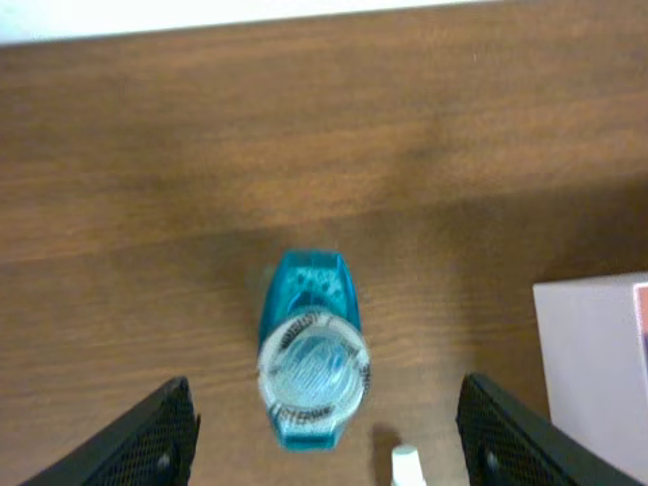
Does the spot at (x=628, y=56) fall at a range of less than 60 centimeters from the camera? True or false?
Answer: true
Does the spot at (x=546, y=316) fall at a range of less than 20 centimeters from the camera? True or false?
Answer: false
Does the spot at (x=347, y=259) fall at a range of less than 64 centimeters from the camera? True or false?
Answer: true
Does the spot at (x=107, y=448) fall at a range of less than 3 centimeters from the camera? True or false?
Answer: false
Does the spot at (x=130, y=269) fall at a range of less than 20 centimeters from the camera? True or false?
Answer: false
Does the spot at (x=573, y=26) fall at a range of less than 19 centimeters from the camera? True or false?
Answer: false
